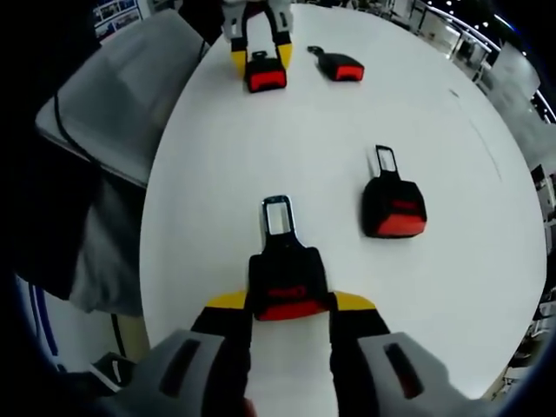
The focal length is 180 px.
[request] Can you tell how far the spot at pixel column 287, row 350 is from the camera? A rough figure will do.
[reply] 11 cm
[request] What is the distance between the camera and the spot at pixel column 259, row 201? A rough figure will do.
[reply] 15 cm
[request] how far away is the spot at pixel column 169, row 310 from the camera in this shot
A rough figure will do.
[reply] 12 cm
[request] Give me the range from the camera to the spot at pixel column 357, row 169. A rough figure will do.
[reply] 16 cm
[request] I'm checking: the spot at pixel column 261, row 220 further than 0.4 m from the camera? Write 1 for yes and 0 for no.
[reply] 0
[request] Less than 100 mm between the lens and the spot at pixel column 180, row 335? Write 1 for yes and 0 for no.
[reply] 1
